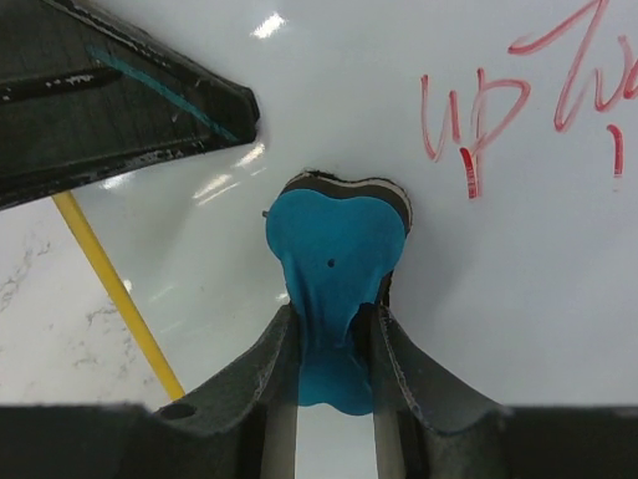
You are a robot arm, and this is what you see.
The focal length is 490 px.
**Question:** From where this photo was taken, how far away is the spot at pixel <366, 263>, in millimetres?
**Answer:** 129 millimetres.

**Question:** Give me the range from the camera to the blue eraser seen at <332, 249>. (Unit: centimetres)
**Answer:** 12.9 centimetres.

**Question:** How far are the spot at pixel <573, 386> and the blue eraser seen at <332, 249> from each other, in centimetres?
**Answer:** 11.7 centimetres.

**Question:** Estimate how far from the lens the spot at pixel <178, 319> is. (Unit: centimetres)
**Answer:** 16.6 centimetres.

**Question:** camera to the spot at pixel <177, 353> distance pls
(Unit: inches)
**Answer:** 6.8 inches.

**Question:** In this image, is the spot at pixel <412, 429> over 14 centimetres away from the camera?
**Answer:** No.

